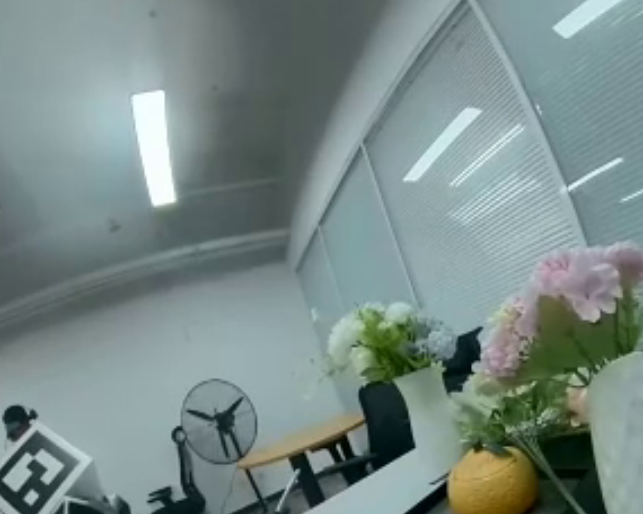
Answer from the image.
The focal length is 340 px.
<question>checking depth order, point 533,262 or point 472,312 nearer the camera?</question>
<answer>point 533,262</answer>
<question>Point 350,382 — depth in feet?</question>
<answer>10.8</answer>
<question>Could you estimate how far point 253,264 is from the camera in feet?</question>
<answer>14.4</answer>
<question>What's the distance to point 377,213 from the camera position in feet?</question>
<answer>7.5</answer>
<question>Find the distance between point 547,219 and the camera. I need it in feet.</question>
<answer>3.5</answer>
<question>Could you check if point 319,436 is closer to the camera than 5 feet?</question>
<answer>No.</answer>
